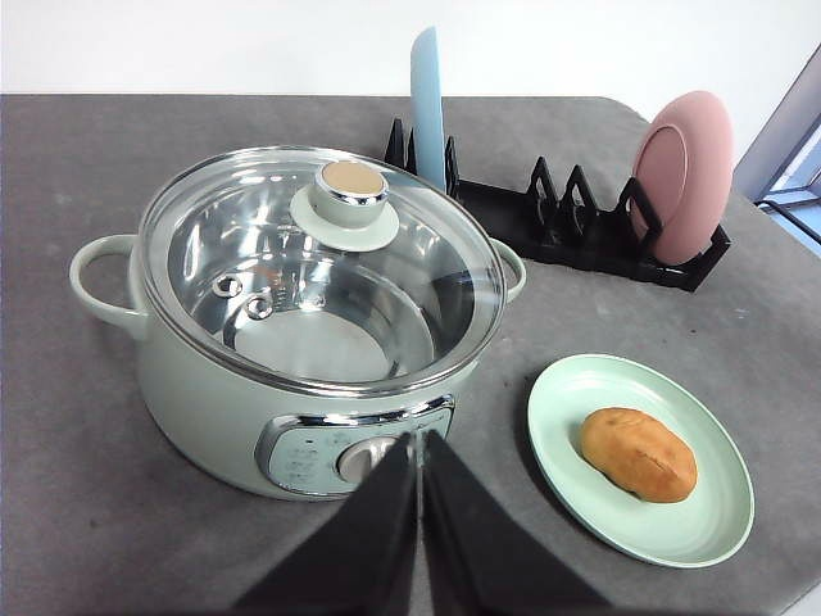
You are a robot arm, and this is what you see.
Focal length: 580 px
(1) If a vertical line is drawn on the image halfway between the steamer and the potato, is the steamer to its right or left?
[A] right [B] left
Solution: B
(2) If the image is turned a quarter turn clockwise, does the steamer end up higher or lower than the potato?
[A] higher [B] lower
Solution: A
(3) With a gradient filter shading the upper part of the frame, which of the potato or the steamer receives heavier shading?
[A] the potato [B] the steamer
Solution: B
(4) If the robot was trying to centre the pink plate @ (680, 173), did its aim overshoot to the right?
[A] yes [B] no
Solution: B
